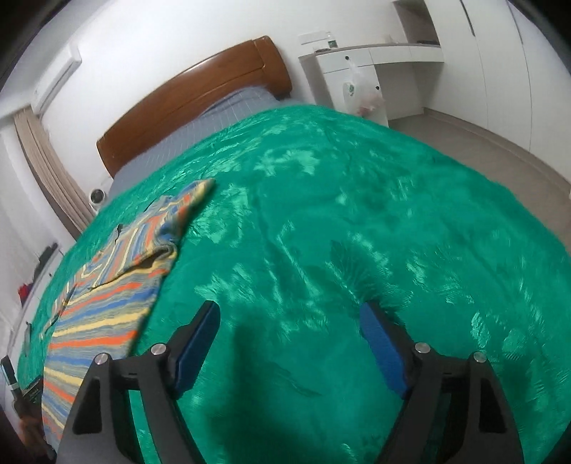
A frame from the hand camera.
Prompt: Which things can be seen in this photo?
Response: Bed, green blanket, striped garment, headboard, white furniture, curtain, gripper fingers

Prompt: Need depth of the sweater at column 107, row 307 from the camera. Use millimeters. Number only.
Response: 210

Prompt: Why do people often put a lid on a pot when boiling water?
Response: A lid traps heat so the water boils faster.

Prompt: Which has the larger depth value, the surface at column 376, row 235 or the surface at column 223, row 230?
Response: surface at column 223, row 230

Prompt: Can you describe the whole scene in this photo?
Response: The photo shows a bedroom with a bed covered by a green patterned blanket, and a striped garment lying on it. Behind the bed are a curved brown headboard and white walls, with white furniture to the right. Black gripper fingers reach in from the bottom edge.

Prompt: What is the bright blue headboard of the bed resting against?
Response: The headboard is brown rather than bright blue, and it stands by a white wall.

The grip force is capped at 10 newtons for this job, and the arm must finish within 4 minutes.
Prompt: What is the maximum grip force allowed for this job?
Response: The maximum grip force allowed is 10 newtons.

